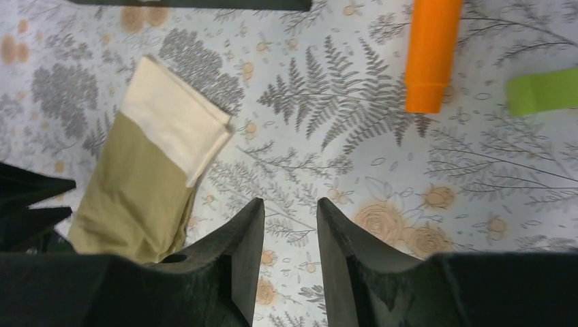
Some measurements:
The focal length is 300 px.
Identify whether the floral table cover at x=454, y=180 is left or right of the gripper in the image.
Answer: Right.
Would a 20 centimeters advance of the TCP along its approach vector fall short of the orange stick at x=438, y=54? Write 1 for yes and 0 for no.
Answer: 0
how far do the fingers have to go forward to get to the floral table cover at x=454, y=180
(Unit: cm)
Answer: Looks like 5.7 centimeters.
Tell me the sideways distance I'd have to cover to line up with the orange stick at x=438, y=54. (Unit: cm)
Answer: From here, 10.2 centimeters to the right.
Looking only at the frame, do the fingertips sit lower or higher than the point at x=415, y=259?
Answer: The fingertips are higher in the frame.
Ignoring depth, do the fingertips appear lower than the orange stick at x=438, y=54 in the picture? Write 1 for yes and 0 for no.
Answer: 1.
